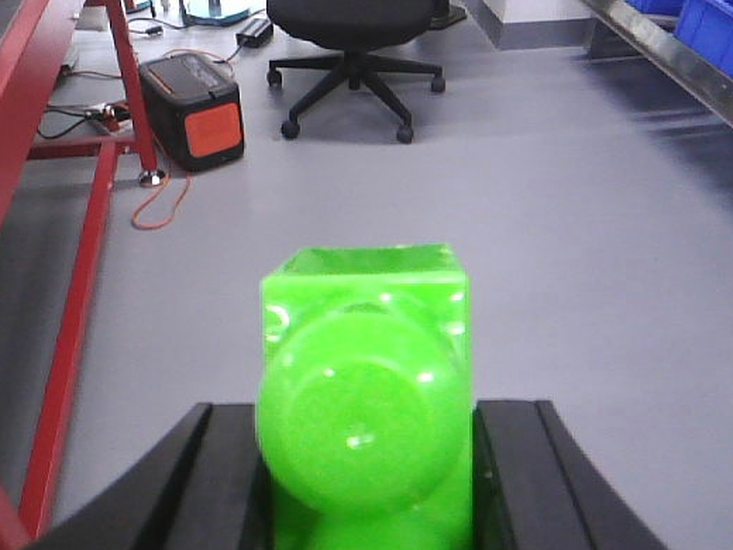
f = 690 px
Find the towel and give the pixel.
I can't spot any towel.
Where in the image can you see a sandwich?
I can't see the sandwich here.
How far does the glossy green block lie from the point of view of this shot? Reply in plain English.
Seen from the camera, the glossy green block lies at a depth of 0.09 metres.
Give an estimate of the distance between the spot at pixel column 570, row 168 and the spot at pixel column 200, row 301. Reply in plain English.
The spot at pixel column 570, row 168 and the spot at pixel column 200, row 301 sit about 1.19 metres from each other.
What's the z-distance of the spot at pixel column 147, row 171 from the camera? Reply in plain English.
The spot at pixel column 147, row 171 lies at roughly 2.02 metres from the camera.
